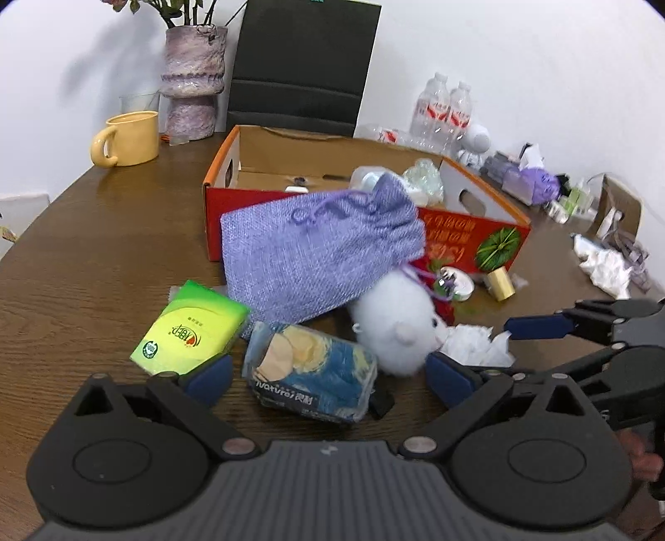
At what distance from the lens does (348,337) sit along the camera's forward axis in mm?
220

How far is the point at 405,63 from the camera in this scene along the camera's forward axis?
1.934 ft

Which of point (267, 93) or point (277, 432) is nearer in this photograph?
point (277, 432)

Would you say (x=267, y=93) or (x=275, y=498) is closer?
(x=275, y=498)

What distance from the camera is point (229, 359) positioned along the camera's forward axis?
0.131m

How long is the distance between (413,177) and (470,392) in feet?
1.227

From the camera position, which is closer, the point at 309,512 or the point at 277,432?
the point at 309,512

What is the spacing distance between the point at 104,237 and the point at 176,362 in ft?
0.667

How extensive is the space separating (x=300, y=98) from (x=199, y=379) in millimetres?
562

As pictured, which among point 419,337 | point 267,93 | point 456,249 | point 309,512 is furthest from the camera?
point 267,93

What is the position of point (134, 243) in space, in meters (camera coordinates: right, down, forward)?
(-0.193, -0.035, 0.259)

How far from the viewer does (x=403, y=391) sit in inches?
7.55

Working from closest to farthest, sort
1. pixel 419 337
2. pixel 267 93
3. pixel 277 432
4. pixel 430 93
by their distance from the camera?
1. pixel 277 432
2. pixel 419 337
3. pixel 267 93
4. pixel 430 93

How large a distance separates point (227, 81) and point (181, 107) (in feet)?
0.423

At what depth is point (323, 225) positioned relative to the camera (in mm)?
196

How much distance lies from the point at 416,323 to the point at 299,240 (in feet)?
0.292

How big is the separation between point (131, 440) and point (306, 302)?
5.67 inches

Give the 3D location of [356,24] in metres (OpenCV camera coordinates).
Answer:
(0.048, -0.477, 0.437)

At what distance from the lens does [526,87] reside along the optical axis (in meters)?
0.632

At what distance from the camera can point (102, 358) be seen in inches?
6.33

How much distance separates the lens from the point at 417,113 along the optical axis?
2.188ft

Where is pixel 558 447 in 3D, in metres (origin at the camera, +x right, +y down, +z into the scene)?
(0.050, 0.037, 0.047)

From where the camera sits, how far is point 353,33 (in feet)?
1.475
